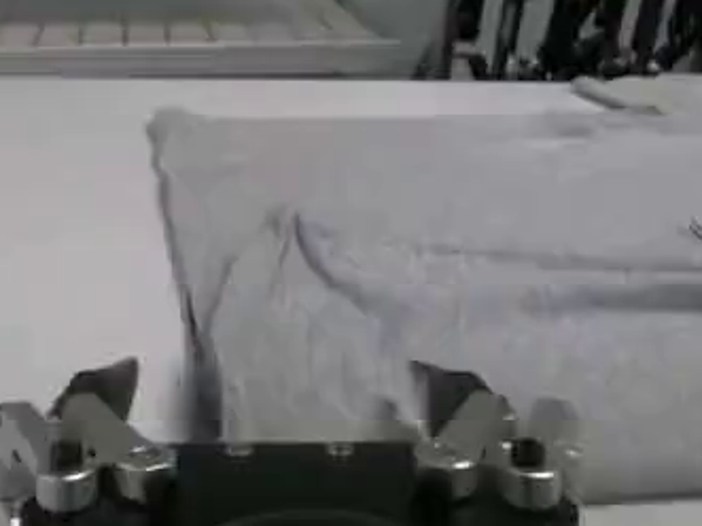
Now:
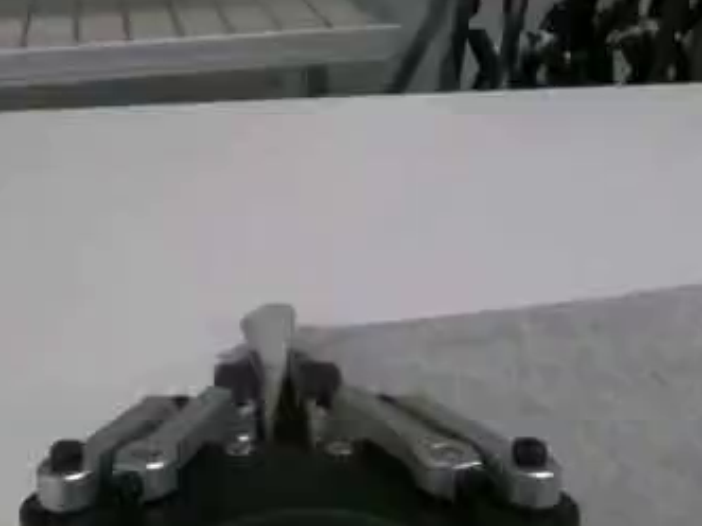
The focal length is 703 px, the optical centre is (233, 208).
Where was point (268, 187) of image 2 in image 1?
[278, 128]
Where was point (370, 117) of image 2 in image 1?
[360, 92]
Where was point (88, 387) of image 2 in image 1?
[154, 219]
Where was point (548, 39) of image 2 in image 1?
[535, 62]
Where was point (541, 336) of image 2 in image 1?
[455, 211]
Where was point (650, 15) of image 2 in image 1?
[632, 47]
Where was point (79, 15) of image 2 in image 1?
[127, 23]
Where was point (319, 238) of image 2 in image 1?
[312, 157]
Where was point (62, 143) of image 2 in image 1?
[127, 97]
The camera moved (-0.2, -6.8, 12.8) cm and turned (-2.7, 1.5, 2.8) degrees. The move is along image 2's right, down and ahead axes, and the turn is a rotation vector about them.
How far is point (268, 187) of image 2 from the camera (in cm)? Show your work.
Same point in image 1: (278, 128)
Lens distortion: small
With the camera's turn undone = (278, 128) rotated by (2.7, -1.5, -2.8) degrees = (255, 93)
Shift in y = 93 - 187 = -94 px
Pixels from centre = 93 - 208 = -115 px
Depth = (focal length · move down - pixels from centre · move ahead) / shift = (703 · (-6.8) - (-115) · 12.8) / (-94) = (-4780.4 - (-1472)) / (-94) = -3308.4 / (-94) = 35.2 cm
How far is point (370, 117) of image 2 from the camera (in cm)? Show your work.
Same point in image 1: (360, 92)
Lens distortion: small
With the camera's turn undone = (360, 92) rotated by (2.7, -1.5, -2.8) degrees = (336, 53)
Shift in y = 53 - 117 = -64 px
Pixels from centre = 53 - 208 = -155 px
Depth = (focal length · move down - pixels from centre · move ahead) / shift = (703 · (-6.8) - (-155) · 12.8) / (-64) = (-4780.4 - (-1984)) / (-64) = -2796.4 / (-64) = 43.7 cm
